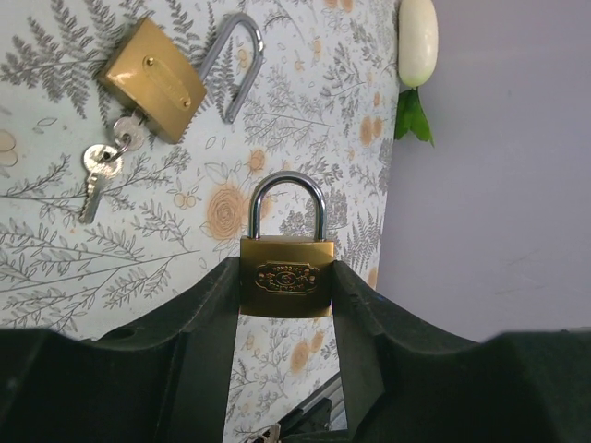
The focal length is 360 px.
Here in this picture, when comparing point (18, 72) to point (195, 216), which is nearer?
point (18, 72)

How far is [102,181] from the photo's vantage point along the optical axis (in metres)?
0.201

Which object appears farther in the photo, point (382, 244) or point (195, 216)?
point (382, 244)

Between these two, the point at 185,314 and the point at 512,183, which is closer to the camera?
the point at 185,314

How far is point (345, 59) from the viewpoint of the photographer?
1.367 ft

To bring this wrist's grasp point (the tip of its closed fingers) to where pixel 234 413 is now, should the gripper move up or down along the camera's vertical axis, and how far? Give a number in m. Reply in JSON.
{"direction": "down", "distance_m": 0.157}

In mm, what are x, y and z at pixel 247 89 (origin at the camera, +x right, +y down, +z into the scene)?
(-32, -106, 284)

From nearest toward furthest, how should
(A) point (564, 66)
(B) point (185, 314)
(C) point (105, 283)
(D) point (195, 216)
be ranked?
(B) point (185, 314), (C) point (105, 283), (D) point (195, 216), (A) point (564, 66)

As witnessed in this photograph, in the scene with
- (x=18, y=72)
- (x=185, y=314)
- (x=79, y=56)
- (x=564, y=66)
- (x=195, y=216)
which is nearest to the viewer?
(x=185, y=314)

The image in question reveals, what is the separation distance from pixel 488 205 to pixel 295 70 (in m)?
0.375

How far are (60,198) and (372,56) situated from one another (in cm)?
42.5

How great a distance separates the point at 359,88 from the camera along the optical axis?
45.7 cm

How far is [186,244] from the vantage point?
260 mm

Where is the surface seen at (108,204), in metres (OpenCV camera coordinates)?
(-0.104, -0.012, 0.208)

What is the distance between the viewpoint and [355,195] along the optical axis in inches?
19.32

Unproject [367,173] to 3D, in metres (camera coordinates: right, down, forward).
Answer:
(0.111, -0.072, 0.511)

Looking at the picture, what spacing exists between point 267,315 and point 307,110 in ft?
0.889

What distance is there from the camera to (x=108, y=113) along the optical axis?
20.1 cm

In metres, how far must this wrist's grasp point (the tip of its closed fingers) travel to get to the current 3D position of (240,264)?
0.020

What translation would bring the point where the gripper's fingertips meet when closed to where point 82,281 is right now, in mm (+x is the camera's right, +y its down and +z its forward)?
(-114, 14, 52)

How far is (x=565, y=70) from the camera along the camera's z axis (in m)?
0.486

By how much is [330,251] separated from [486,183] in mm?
495

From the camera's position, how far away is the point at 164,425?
6.2 cm

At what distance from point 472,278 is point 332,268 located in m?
0.503

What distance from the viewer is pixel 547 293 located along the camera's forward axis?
506 mm

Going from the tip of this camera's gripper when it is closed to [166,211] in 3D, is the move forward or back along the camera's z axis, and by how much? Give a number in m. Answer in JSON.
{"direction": "forward", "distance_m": 0.093}

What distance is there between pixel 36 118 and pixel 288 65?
221 mm
